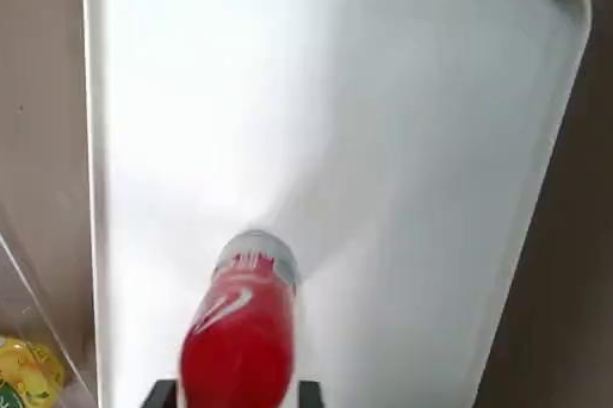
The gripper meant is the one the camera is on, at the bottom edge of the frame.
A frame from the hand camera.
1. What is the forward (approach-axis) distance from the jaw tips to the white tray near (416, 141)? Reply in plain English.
Around 12.7 centimeters to go.
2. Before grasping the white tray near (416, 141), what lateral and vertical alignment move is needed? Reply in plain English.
Translate 9.5 centimeters right and 10.1 centimeters up.
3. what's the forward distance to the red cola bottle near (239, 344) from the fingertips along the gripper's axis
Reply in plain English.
1.8 centimeters from the fingertips.
